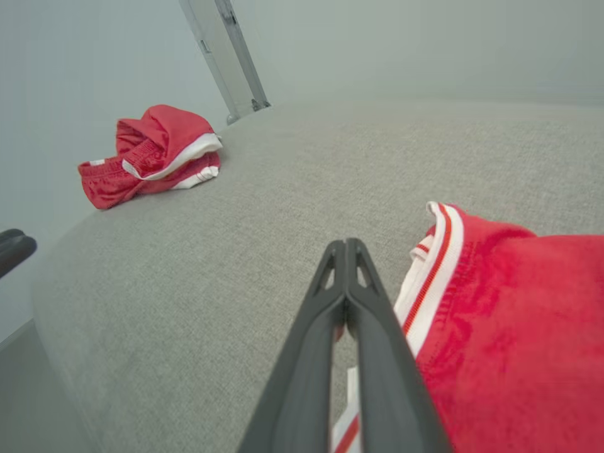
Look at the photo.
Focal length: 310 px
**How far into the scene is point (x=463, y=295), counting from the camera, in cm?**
14

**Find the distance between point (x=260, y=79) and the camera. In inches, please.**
40

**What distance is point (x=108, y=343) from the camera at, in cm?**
26

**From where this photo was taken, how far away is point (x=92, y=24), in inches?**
29

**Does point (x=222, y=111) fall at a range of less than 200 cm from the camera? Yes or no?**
Yes

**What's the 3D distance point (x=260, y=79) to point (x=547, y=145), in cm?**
95

